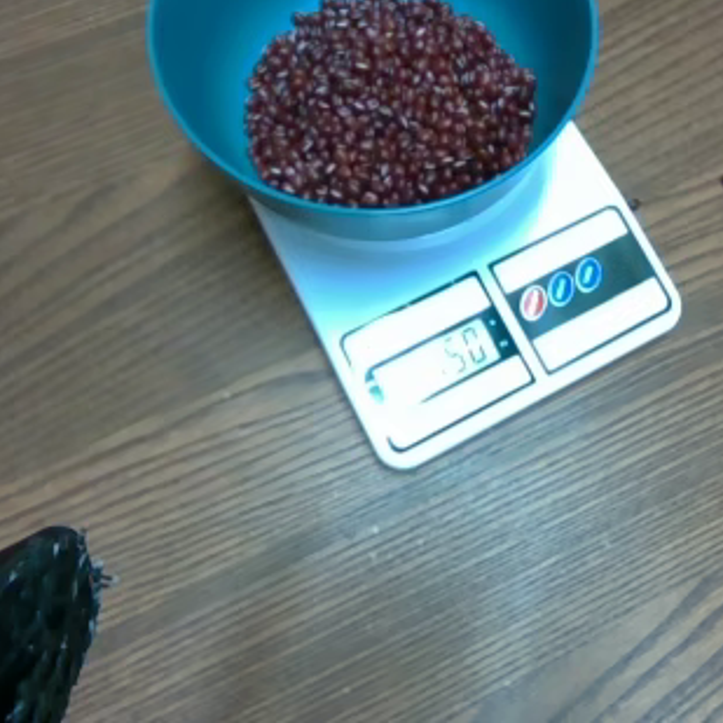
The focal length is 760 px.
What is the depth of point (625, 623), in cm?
31.2
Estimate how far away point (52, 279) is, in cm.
34.7
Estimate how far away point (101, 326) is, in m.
0.34
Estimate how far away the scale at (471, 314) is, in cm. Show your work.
Physical size ≈ 15.1 cm
Edge pixels: (320, 343), (617, 194)
Size in the image = sqrt((617 - 320)^2 + (343 - 194)^2) = 332 px
Distance from the camera = focal length * physical size / size in the image = 760 * 15.1 / 332 = 34.6 cm
